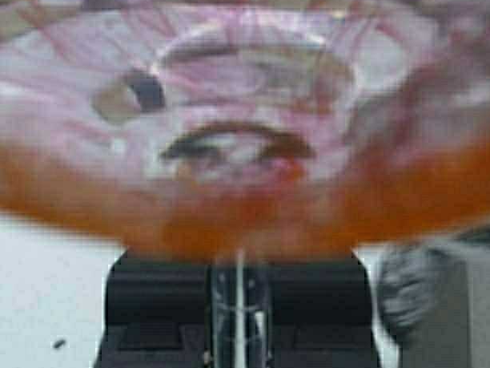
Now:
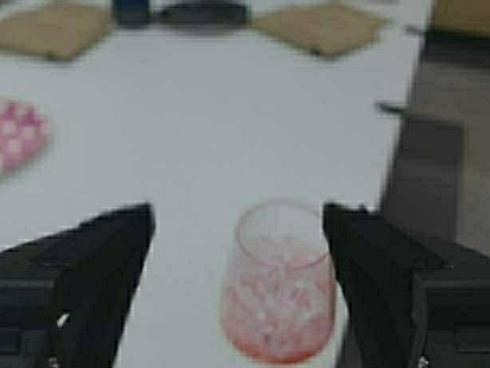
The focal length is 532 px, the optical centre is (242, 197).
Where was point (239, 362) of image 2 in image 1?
out of view
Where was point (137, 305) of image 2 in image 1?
out of view
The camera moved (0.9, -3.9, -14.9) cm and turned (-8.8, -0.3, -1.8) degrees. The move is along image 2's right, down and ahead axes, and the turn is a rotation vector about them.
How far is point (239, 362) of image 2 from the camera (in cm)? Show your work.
Match in image 1: out of view, so can't triangulate
Estimated depth ~ 50.0 cm
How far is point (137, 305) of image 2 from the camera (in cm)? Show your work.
Match in image 1: out of view, so can't triangulate
Estimated depth ~ 55.3 cm
